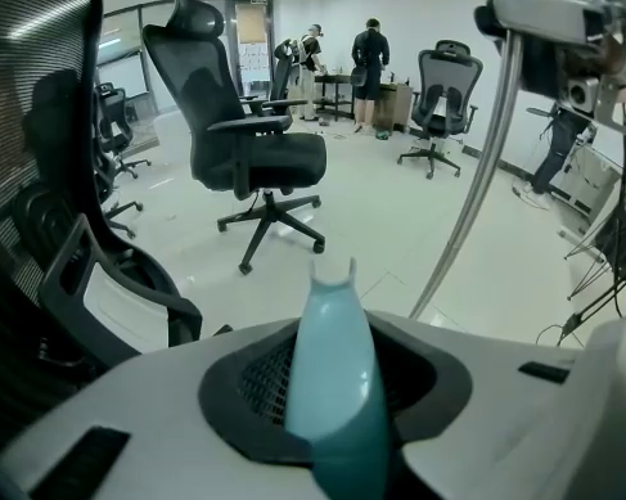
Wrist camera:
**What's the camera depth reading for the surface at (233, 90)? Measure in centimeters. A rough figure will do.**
73

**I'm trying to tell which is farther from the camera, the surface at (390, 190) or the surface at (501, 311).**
surface at (390, 190)

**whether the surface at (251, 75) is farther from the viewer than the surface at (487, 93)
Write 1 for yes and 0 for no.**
1

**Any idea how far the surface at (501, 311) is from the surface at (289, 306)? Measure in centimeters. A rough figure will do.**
99

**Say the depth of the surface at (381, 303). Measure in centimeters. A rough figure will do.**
80

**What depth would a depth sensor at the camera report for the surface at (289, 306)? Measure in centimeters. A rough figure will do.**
82

